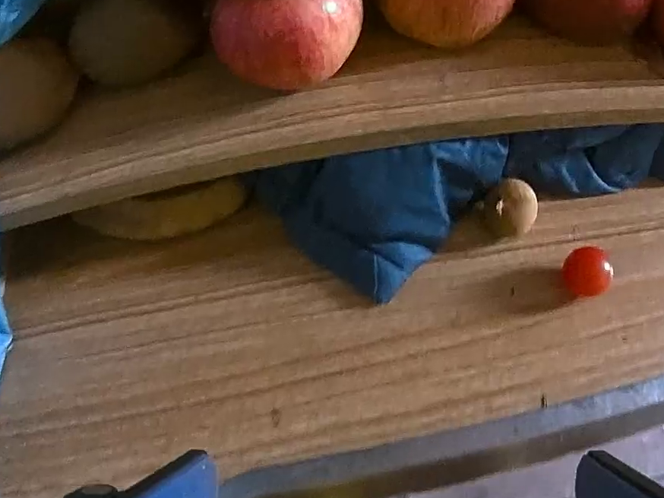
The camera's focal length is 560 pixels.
To place the dark blue cloth at (392, 217) at the pale round fruit at (164, 215), the robot would have to move it horizontally to the left in the image.
From the camera's view, relative to the dark blue cloth at (392, 217), the cherry tomato at (588, 271) is on the right.
If the small brown fruit at (510, 207) were picked up and set down at the dark blue cloth at (392, 217), it would have traveled across the image to the left.
